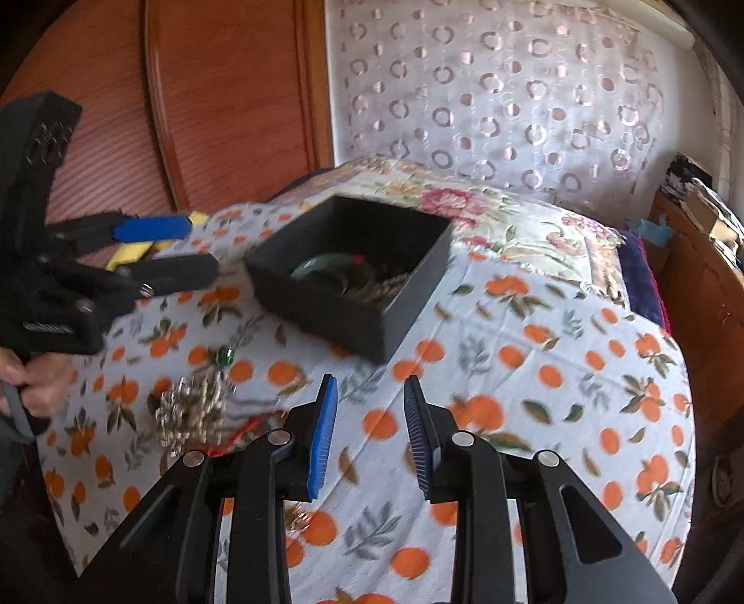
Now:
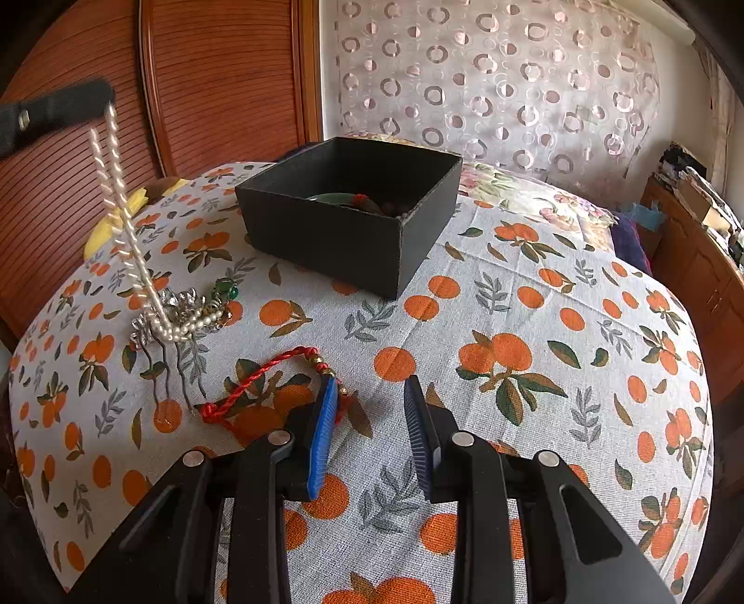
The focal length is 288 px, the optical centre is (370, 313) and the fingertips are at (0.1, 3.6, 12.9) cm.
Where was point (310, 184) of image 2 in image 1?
[311, 246]
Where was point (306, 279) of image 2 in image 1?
[308, 342]
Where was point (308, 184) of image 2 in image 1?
[308, 246]
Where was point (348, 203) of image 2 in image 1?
[345, 267]
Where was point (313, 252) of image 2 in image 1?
[312, 321]
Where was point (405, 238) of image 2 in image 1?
[387, 321]
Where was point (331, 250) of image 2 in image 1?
[327, 323]
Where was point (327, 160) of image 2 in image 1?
[326, 223]
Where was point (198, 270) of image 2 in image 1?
[212, 325]
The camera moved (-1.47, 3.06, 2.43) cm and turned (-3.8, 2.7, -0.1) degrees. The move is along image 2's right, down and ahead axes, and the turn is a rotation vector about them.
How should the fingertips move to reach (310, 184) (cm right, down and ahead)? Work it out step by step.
Match in image 1: (311, 246)
Lens distortion: too large to triangulate
Depth by eye ≈ 23.5 cm
Right of the camera ≈ -5.3 cm
Down from the camera ≈ -11.5 cm
From the fingertips = (right, down, depth) - fingertips = (-5.3, -11.5, 23.5) - (0.1, 3.6, 12.9) = (-5.4, -15.1, 10.6) cm
Would closing now pinch that exact spot? no
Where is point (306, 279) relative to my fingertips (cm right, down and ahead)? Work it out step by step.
Match in image 1: (308, 342)
Lens distortion: small
Without the rotation = (308, 342) rotated by (3.8, -2.7, 0.1) degrees = (294, 323)
Disparity in y = 323 - 279 = 44 px
Pixels from centre = 323 - 313 = 10 px
Depth = (focal length × move down - pixels from centre × move ahead) / disparity = (288 × 3.06 - 10 × 2.43) / 44 = (881.28 - 24.3) / 44 = 856.98 / 44 = 19.5 cm
Right of the camera = (x - centre x) × depth / focal length = (306 - 370) × 19.5 / 288 = -4.3 cm
Down from the camera = (y - centre y) × depth / focal length = (279 - 313) × 19.5 / 288 = -2.3 cm
From the fingertips = (right, down, depth) - fingertips = (-4.3, -2.3, 19.5) - (0.1, 3.6, 12.9) = (-4.4, -5.9, 6.6) cm
Would closing now pinch that exact spot? no
